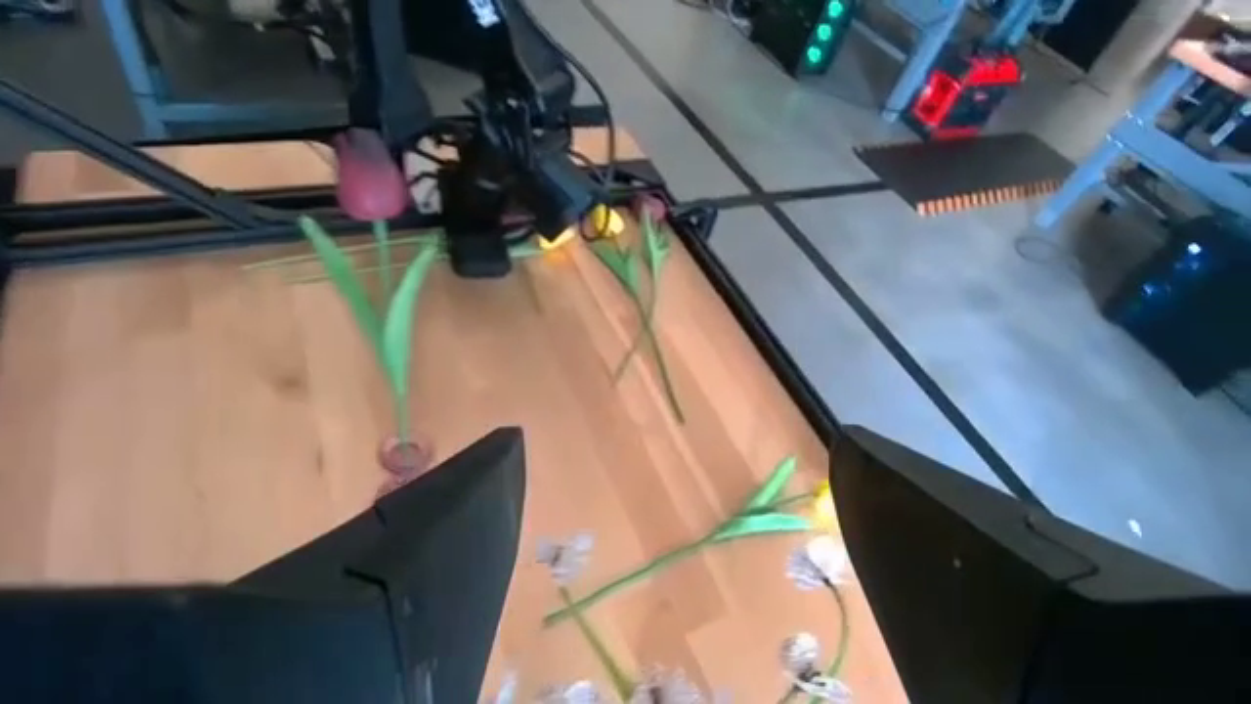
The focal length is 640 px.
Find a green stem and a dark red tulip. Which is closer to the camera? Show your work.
Green stem: at (614, 671), depth ≈ 49.4 cm
Dark red tulip: at (372, 186), depth ≈ 67.8 cm
Depths: 49.4 < 67.8
Closer to the camera: green stem
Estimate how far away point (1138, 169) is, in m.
2.773
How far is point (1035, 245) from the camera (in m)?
2.799
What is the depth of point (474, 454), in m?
0.089
